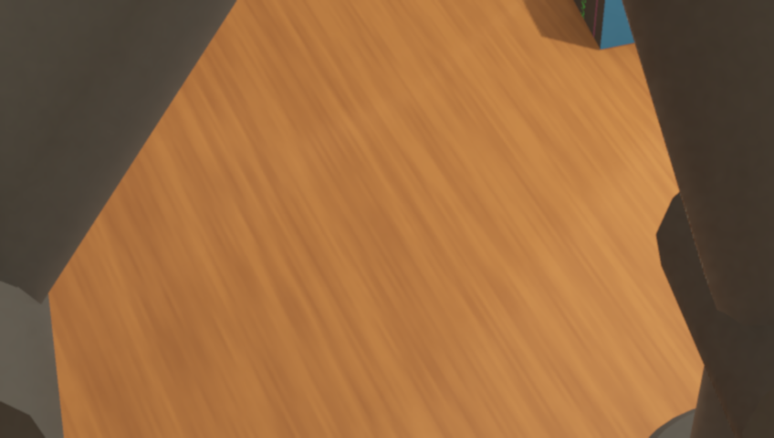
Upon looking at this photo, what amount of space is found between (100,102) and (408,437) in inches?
16.45

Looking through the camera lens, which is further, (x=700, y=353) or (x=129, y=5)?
(x=700, y=353)

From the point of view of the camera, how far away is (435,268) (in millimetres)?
750

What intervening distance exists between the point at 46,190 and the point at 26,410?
38 mm

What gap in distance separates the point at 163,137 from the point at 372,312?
0.479ft

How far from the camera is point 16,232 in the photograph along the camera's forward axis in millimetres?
292

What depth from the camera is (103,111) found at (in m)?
0.291

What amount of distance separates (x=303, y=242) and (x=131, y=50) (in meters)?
0.475

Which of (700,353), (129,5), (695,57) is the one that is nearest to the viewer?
(129,5)

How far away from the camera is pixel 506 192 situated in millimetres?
780

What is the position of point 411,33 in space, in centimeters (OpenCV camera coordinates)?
(1.2, -9.2, 85.5)

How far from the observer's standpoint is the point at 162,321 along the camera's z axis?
73.2cm

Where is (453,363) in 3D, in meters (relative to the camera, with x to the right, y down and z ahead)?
(0.027, 0.060, 0.714)

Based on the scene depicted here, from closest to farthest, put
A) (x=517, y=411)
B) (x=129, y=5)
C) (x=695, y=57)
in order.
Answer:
(x=129, y=5) < (x=695, y=57) < (x=517, y=411)

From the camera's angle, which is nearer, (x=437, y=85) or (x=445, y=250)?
(x=445, y=250)

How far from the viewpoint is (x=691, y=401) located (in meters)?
0.699

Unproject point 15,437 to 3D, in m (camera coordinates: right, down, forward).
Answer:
(-0.061, 0.036, 0.283)

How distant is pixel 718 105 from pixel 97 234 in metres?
0.399

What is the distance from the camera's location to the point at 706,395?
22.51 inches

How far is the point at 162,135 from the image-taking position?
0.809 metres

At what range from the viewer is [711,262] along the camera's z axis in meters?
0.500
